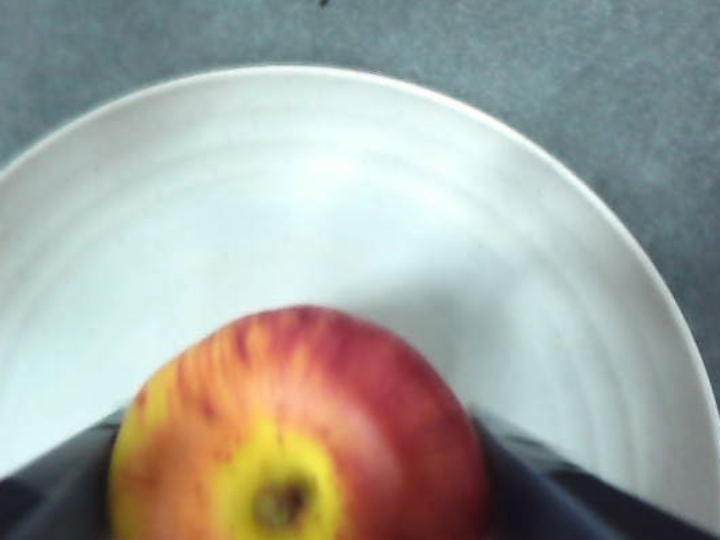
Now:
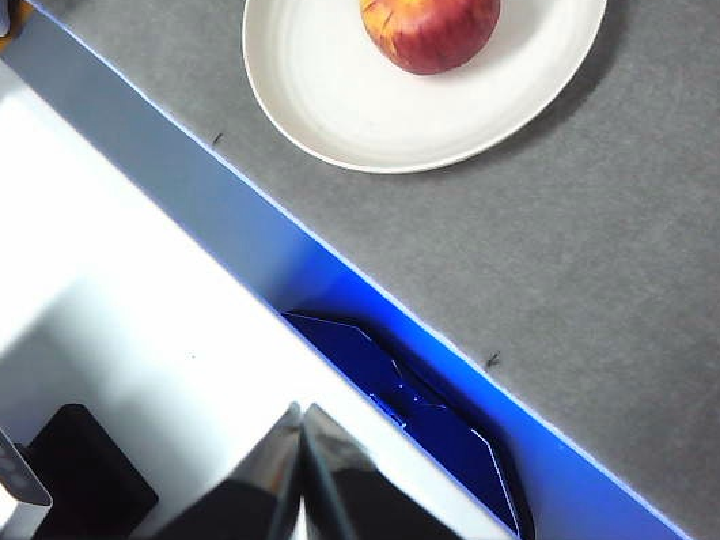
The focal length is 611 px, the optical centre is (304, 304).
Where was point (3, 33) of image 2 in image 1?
out of view
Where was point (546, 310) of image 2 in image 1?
out of view
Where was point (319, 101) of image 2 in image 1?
out of view
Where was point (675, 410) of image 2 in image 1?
out of view
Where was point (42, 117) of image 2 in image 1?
out of view
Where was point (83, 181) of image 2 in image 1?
out of view
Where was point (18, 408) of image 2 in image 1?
out of view
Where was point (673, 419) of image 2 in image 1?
out of view
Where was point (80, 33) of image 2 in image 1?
out of view
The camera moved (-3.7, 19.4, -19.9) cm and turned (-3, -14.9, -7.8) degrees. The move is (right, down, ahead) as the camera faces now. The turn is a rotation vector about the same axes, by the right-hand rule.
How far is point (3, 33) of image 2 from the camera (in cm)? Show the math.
In image 1: out of view, so can't triangulate
Depth ≈ 147.6 cm
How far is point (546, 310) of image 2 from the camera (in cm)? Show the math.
In image 1: out of view, so can't triangulate
Depth ≈ 31.1 cm
